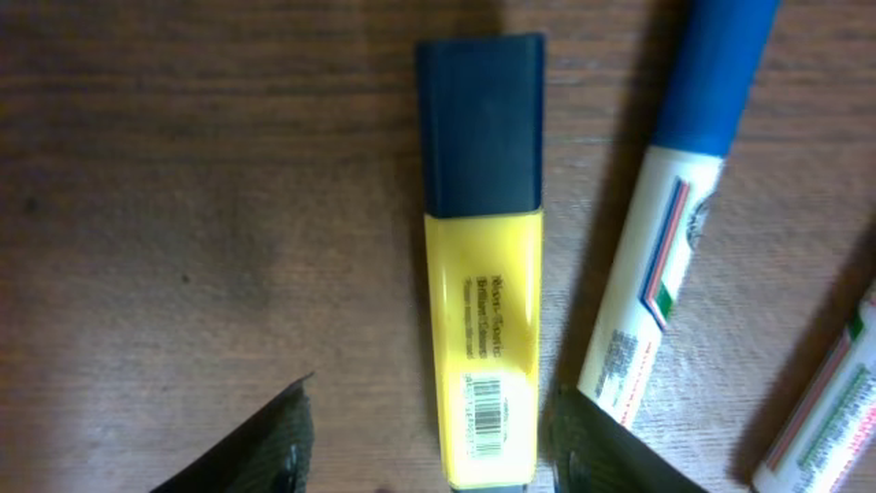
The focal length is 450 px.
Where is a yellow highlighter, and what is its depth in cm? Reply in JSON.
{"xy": [479, 74], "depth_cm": 8.1}
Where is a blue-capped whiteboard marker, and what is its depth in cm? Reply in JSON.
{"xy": [731, 22], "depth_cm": 8.4}
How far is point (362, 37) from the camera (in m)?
0.09
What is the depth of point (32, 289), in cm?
11.0
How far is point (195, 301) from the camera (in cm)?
11.3
